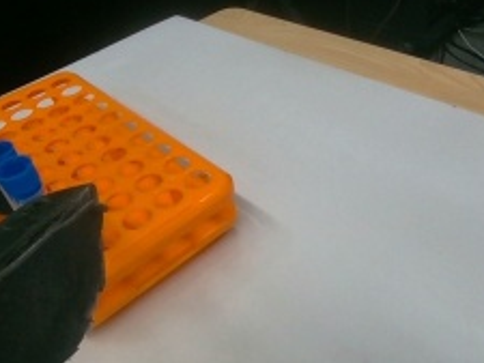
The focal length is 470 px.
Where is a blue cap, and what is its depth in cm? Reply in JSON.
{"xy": [18, 177], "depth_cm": 20.0}
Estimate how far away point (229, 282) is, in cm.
29.2
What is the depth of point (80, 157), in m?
0.324
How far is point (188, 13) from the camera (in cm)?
148.5
